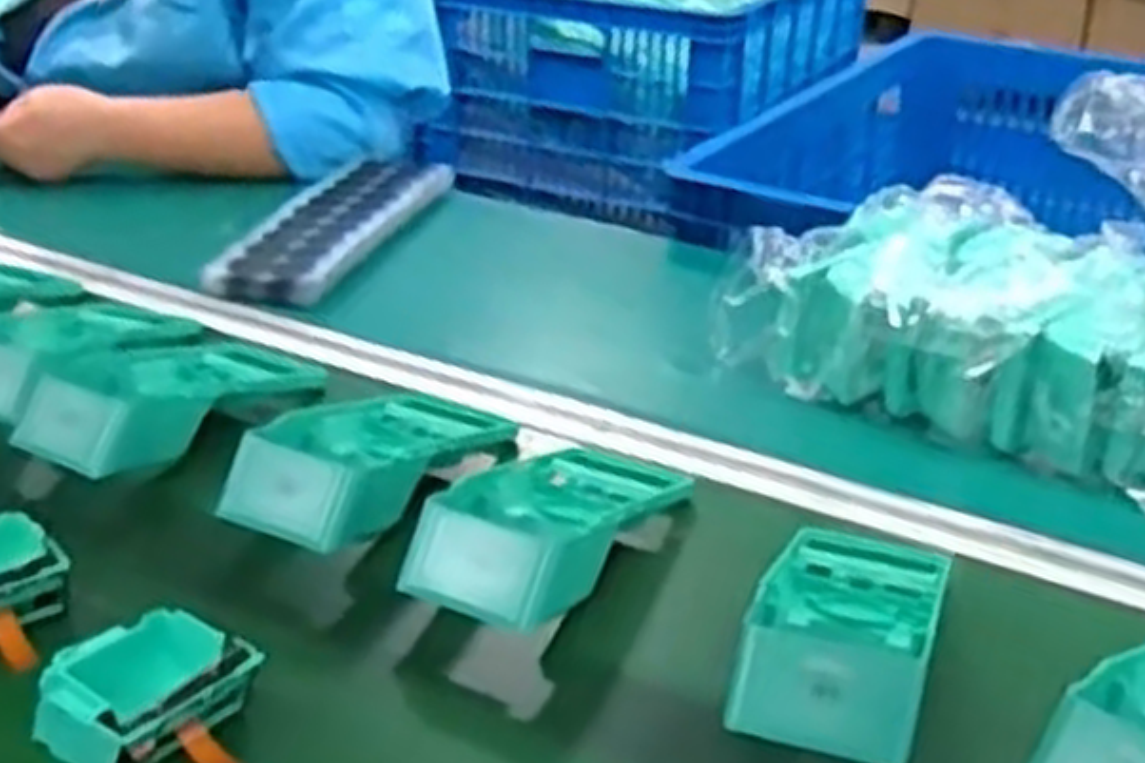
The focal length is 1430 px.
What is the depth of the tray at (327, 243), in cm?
114.2
